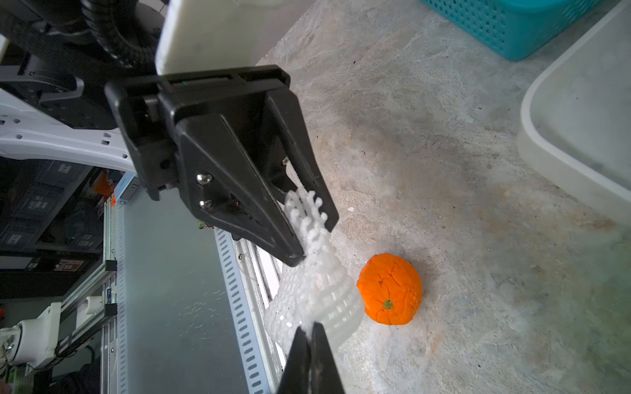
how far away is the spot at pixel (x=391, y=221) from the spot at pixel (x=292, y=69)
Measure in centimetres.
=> 36.5 cm
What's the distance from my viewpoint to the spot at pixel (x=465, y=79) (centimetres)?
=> 29.2 cm
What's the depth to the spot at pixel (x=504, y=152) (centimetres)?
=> 25.5 cm
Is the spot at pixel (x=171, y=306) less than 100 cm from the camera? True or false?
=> true
